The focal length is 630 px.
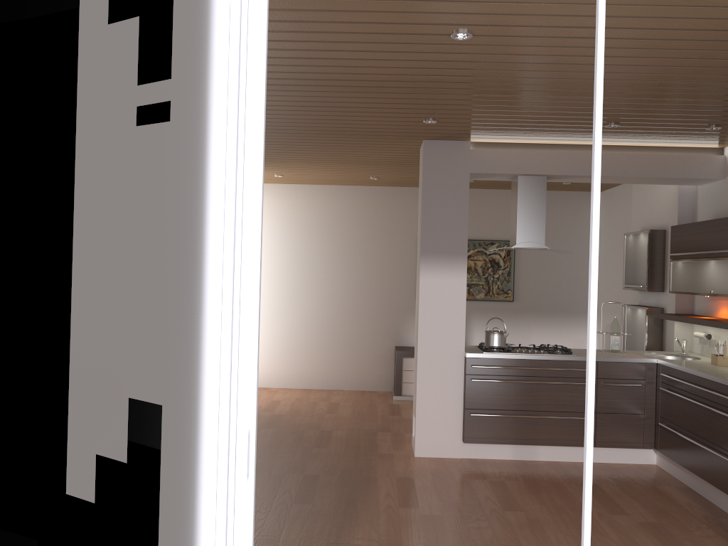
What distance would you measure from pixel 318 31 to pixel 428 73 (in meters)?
0.83

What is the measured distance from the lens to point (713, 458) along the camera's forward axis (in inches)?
171

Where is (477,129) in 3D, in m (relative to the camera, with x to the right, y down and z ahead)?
(0.88, -1.12, 4.92)

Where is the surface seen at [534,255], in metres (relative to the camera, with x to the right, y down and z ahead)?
(2.24, -0.23, 8.28)

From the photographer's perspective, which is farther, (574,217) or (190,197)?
(574,217)

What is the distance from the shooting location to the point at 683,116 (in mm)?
4385

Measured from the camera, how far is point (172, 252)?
6.35ft

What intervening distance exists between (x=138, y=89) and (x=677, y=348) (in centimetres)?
544

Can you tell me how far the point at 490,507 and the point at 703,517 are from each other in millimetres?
1393

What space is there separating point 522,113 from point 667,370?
2.41 meters

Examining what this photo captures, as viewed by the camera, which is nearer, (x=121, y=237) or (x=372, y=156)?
(x=121, y=237)

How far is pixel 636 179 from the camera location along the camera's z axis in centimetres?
547

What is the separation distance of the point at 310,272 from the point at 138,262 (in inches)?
252

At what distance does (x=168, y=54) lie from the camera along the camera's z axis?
6.35 ft

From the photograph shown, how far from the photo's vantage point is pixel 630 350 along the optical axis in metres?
6.41

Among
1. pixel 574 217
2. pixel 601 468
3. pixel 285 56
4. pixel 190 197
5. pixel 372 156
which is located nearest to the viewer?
pixel 190 197

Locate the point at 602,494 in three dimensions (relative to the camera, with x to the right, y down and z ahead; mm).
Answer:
(1726, 1602, 4561)

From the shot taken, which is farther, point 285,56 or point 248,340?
point 285,56

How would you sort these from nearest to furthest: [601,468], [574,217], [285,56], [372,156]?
[285,56], [601,468], [372,156], [574,217]

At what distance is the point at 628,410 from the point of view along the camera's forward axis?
5.26 m

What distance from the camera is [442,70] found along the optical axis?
3525 millimetres

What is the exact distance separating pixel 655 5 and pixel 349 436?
14.7ft

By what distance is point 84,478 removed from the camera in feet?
6.37
